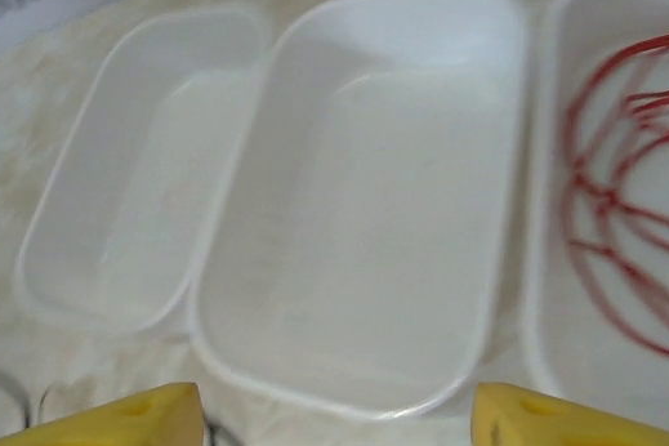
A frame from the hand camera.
<question>Looking at this frame, how far are the fingertips from the white tray at [343, 300]? Measure in centimeters.</question>
<answer>It's 22.1cm.</answer>
